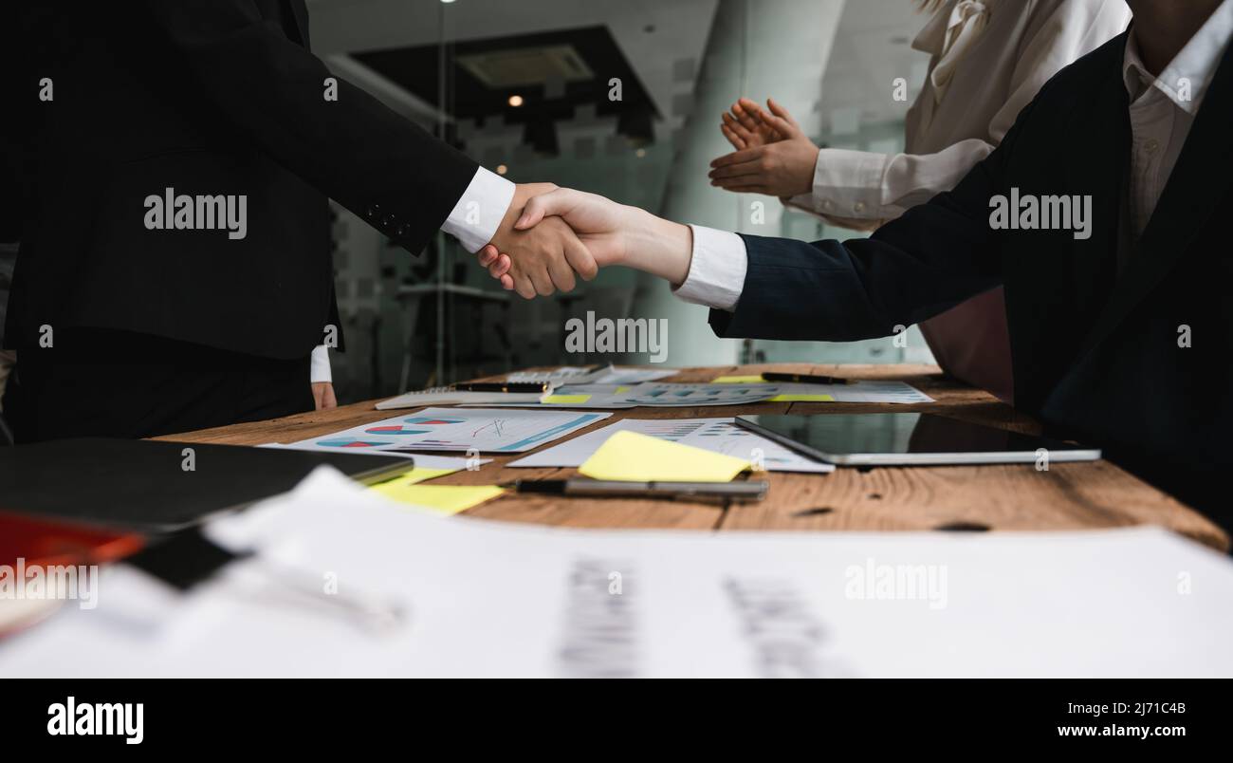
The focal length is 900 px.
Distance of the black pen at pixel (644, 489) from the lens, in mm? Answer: 452
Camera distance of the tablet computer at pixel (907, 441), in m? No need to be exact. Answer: 0.57
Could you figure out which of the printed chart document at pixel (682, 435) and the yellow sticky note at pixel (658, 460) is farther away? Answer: printed chart document
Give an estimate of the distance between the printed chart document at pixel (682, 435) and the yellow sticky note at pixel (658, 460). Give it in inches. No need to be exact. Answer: 6
